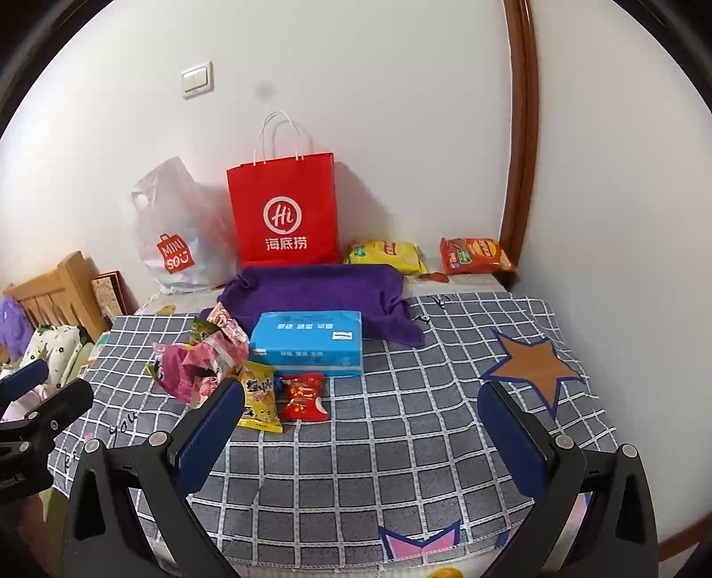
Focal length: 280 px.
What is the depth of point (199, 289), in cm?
59.1
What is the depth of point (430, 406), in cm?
32.6
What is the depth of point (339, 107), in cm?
50.6
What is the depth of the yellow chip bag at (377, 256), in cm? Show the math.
Physical span ≈ 16.9 cm
Opposite edges: (349, 254), (421, 260)
Span in pixels = √((421 − 349)² + (260 − 254)²) = 72 px
Depth = focal length × physical span ÷ span in pixels = 280 × 16.9 ÷ 72 = 65.7 cm
